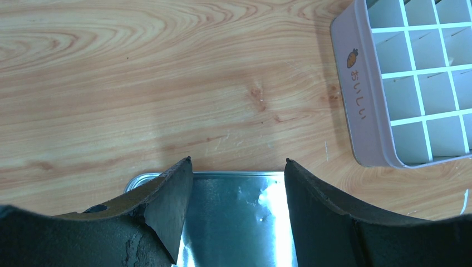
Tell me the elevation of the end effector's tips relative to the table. 95 millimeters
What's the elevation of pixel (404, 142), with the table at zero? 28 millimeters
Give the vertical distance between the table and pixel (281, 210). 0 millimeters
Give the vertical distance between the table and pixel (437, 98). 35 millimeters
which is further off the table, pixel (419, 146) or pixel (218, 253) pixel (419, 146)
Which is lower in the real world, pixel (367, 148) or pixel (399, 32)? pixel (367, 148)
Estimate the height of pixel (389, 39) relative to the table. 36 millimeters
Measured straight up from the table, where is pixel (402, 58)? 44 millimeters
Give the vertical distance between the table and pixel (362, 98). 30 millimeters
